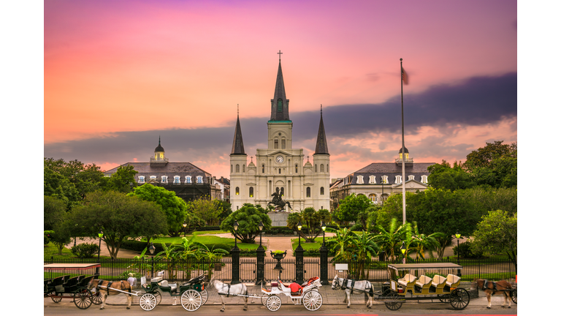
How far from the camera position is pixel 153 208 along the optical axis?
30.7 metres

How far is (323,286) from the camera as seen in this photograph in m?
19.5

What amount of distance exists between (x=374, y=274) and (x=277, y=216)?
3638 centimetres

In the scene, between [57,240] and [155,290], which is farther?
[57,240]

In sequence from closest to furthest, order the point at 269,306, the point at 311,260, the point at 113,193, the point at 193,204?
the point at 269,306, the point at 311,260, the point at 113,193, the point at 193,204

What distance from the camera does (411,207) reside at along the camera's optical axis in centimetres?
3080

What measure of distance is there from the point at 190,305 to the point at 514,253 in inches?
646

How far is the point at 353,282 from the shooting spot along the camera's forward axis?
15898mm

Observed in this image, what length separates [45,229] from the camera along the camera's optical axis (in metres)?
33.3

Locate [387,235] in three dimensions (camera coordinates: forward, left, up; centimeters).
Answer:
(2180, -596, -433)

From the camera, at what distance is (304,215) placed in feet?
165

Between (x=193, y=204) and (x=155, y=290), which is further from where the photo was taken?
(x=193, y=204)

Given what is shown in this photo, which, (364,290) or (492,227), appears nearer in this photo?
(364,290)

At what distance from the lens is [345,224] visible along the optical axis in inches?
2916

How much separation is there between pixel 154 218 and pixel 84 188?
33.1 metres

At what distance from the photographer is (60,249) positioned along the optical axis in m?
31.5

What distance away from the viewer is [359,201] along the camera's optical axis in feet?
224

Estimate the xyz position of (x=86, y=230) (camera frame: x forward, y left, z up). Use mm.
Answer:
(28078, 13912, -5214)

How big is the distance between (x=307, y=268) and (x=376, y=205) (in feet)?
151

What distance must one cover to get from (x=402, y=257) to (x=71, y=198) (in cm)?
4220

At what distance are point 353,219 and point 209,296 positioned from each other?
5330cm

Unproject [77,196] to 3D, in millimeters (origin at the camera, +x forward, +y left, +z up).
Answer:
(49531, 25744, -4853)

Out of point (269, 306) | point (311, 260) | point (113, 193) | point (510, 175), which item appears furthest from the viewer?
point (510, 175)
